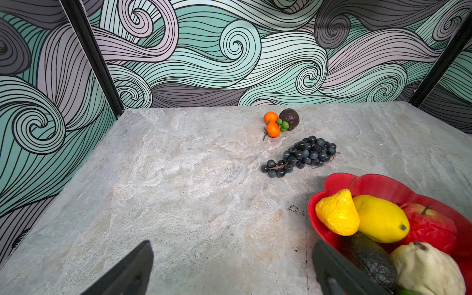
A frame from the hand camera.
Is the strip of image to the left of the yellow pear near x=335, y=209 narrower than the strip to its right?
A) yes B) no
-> B)
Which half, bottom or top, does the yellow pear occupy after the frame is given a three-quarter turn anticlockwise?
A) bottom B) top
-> A)
